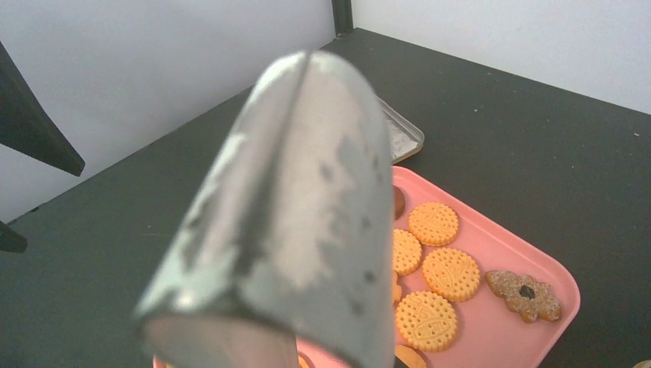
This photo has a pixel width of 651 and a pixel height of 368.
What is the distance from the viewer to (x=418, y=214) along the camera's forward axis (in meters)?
0.328

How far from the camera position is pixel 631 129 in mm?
378

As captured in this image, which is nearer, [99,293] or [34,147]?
[34,147]

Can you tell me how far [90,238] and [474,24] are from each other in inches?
24.13

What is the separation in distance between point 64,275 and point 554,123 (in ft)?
1.951

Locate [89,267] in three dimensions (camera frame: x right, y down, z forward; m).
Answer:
(-0.256, 0.091, 0.363)

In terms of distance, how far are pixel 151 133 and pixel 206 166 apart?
193mm

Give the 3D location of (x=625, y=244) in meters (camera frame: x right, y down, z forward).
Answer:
(0.265, 0.053, 0.288)

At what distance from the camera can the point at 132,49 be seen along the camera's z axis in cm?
49.1

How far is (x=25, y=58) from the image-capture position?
1.378ft

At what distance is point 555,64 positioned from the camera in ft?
1.496

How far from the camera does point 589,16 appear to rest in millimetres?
399

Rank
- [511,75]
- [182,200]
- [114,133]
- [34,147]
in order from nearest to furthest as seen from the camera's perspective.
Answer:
[34,147], [182,200], [511,75], [114,133]

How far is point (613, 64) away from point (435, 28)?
0.848 ft

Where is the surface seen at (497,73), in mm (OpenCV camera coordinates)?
(263, -166, 492)

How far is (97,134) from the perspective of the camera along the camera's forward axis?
51.6cm

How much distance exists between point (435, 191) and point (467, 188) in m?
0.039

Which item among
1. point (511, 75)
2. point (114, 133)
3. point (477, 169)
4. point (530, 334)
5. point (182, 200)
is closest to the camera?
point (530, 334)

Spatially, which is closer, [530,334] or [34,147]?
[34,147]

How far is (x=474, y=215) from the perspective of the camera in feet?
1.050

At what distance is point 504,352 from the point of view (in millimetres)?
245

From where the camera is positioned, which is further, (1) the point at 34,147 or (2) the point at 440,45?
(2) the point at 440,45

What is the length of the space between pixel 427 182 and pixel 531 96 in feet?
0.738
